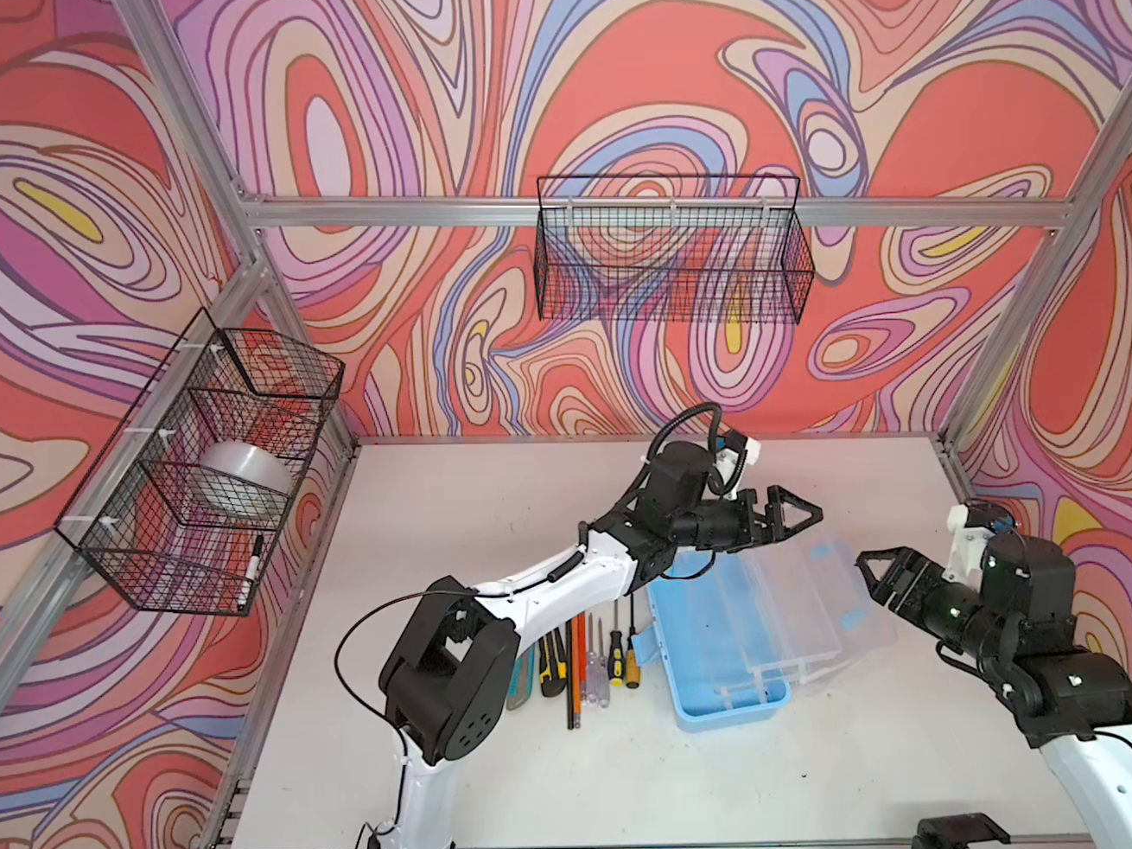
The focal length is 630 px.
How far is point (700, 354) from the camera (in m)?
1.154
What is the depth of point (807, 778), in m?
0.837
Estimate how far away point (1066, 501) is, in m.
0.958
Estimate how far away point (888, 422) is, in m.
1.277
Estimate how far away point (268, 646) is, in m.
1.001
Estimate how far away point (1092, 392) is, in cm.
90.6
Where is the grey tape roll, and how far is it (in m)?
(236, 480), 0.707 m
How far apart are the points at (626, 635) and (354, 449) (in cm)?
67.9
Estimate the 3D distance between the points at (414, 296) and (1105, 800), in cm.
106.5
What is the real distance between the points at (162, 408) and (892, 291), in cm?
106.7
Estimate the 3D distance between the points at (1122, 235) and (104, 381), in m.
1.270
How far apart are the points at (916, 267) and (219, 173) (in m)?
1.036
